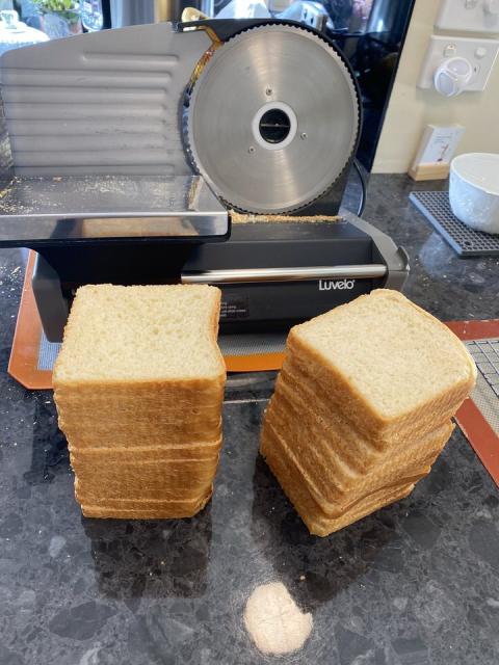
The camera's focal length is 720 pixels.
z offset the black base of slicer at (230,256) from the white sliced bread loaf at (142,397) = 15 centimetres
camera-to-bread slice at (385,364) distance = 50 centimetres
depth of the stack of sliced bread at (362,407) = 47 centimetres
